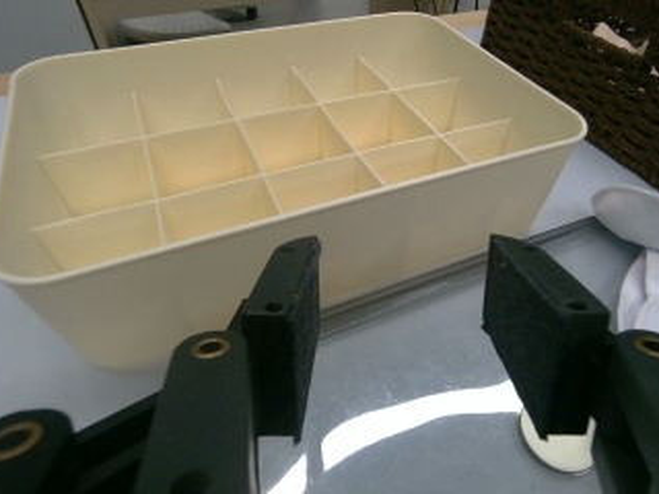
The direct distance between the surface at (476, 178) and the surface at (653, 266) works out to 13 centimeters.
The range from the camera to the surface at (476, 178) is 22 centimeters.
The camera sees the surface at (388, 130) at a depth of 34 centimeters.
